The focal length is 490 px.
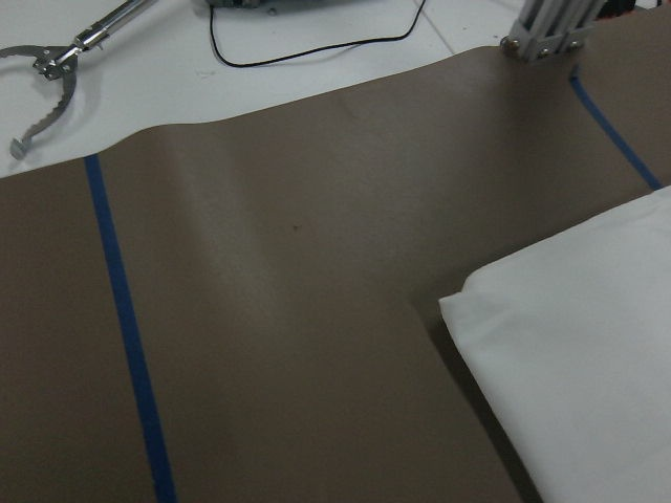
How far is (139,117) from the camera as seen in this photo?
1.699 feet

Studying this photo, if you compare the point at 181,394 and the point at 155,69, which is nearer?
the point at 181,394

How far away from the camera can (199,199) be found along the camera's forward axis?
35.2cm

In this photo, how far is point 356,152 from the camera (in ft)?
1.25

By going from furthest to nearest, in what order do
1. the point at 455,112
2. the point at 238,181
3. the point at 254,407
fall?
the point at 455,112, the point at 238,181, the point at 254,407

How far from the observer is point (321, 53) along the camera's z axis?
0.58 m

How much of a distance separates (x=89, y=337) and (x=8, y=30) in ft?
1.57

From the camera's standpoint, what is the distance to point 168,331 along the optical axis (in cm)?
30.4

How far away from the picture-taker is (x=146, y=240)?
334 millimetres

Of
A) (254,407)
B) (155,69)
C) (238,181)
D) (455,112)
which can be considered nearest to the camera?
(254,407)

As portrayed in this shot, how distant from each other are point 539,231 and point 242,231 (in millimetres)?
214

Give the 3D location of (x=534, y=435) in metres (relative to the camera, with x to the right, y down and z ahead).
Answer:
(0.117, 0.107, 0.287)

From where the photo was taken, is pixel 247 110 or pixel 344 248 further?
pixel 247 110

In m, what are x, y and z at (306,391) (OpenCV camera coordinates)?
(-0.018, 0.082, 0.292)

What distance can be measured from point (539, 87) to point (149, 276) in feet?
1.17

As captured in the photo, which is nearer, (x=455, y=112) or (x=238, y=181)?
(x=238, y=181)

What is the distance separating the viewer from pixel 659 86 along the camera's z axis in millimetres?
437

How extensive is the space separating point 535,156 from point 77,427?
0.37 m

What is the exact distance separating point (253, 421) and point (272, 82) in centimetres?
40.1

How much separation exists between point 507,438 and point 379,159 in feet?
0.70

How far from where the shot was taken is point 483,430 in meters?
0.29

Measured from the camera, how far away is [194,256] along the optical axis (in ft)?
1.08

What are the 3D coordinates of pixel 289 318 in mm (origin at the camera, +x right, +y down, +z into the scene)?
(-30, 41, 314)
